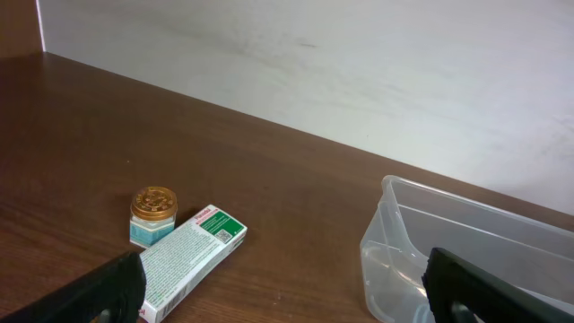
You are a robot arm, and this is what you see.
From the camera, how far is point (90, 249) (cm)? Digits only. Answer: 26.4
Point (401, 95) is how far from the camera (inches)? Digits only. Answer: 23.1
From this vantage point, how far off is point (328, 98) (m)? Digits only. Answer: 0.605
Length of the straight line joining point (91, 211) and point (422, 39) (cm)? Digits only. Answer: 58.1
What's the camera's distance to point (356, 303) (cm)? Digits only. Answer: 29.6
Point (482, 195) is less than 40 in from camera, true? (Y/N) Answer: Y.
